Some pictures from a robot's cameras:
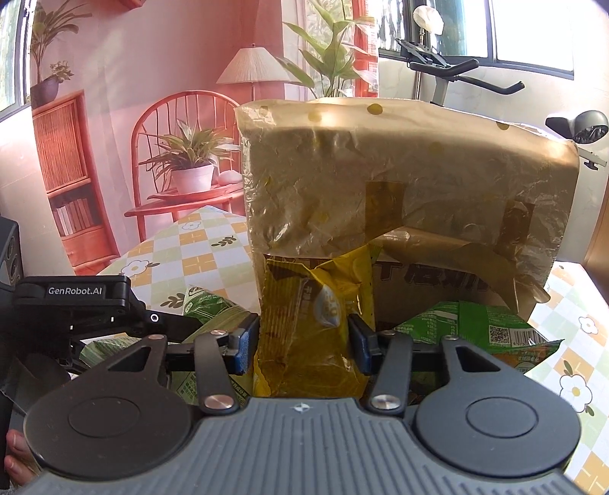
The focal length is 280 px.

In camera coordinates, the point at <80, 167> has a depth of 65.6 centimeters.
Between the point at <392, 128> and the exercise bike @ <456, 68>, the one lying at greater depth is the exercise bike @ <456, 68>.
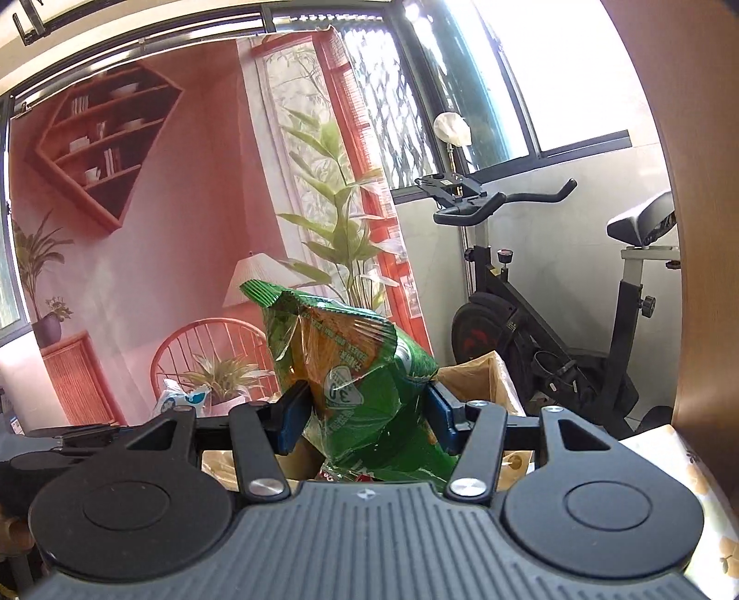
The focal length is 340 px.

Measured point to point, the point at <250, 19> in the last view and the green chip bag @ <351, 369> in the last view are 191.7 centimeters apart.
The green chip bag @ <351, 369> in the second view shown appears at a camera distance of 11.8 centimeters.
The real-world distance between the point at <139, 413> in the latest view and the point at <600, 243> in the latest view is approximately 154.6 centimeters.
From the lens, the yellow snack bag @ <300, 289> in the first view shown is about 12.6 centimeters away.
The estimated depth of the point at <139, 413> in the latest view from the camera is 81.7 centimeters.
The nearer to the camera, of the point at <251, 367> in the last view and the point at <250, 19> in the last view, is the point at <251, 367> in the last view.
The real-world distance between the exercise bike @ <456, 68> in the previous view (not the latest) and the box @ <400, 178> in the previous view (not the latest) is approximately 79.8 centimeters.
